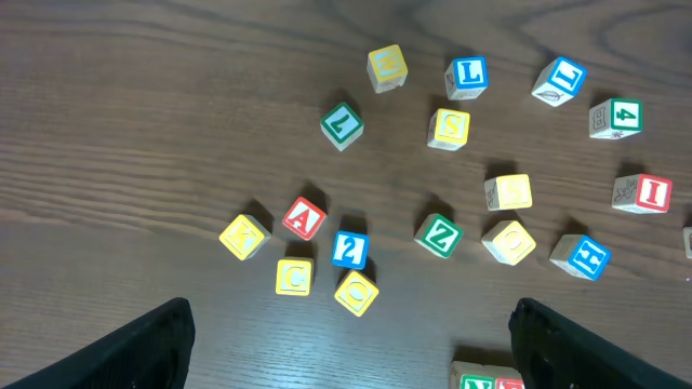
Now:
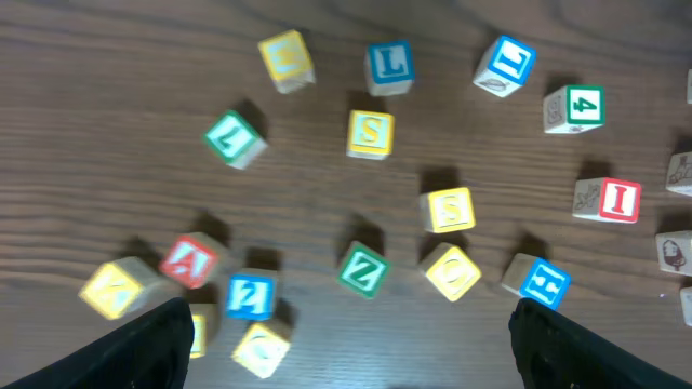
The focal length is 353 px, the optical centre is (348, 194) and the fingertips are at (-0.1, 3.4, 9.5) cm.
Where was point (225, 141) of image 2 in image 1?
[338, 125]
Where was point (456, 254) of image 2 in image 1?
[517, 227]
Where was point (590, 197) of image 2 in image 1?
[628, 190]
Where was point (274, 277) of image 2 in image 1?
[367, 236]
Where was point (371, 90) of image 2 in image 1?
[449, 94]
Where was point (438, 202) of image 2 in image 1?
[504, 184]
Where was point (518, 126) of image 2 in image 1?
[568, 131]
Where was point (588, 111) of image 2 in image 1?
[629, 120]
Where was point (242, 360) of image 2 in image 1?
[342, 300]
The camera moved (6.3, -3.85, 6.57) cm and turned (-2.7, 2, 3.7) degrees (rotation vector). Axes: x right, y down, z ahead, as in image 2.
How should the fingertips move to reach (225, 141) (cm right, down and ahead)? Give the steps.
Same point in image 1: (338, 125)
Lens distortion: small
Corrected for the turn = (338, 125) rotated by (2.7, -2, -3.7) degrees = (320, 109)
Shift in x = 320 − 225 = 95 px
Pixels from centre = 320 − 348 = -28 px
Depth = (focal length × move right − pixels from centre × move ahead) ÷ shift = (353 × 6.3 − (-28) × 6.57) ÷ 95 = (2223.9 − (-183.96)) ÷ 95 = 2407.86 ÷ 95 = 25.3 cm
Right of the camera = (x − centre x) × depth ÷ focal length = (225 − 348) × 25.3 ÷ 353 = -8.8 cm
Down from the camera = (y − centre y) × depth ÷ focal length = (141 − 194) × 25.3 ÷ 353 = -3.8 cm
Offset = (right, down, depth) − fingertips = (-8.8, -3.8, 25.3) − (-0.1, 3.4, 9.5) = (-8.7, -7.2, 15.8) cm
Between the fingers? no
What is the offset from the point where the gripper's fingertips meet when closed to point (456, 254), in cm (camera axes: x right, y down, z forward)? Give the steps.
Same point in image 1: (517, 227)
Lens distortion: small
Corrected for the turn = (517, 227) rotated by (2.7, -2, -3.7) degrees = (503, 200)
Shift in y = 200 − 254 = -54 px
Pixels from centre = 200 − 194 = 6 px
Depth = (focal length × move down − pixels from centre × move ahead) ÷ shift = (353 × (-3.85) − 6 × 6.57) ÷ (-54) = (-1359.05 − 39.42) ÷ (-54) = -1398.47 ÷ (-54) = 25.9 cm
Right of the camera = (x − centre x) × depth ÷ focal length = (456 − 348) × 25.9 ÷ 353 = 7.9 cm
Down from the camera = (y − centre y) × depth ÷ focal length = (254 − 194) × 25.9 ÷ 353 = 4.4 cm
Offset = (right, down, depth) − fingertips = (7.9, 4.4, 25.9) − (-0.1, 3.4, 9.5) = (8.0, 1.0, 16.4) cm
Between the fingers? no
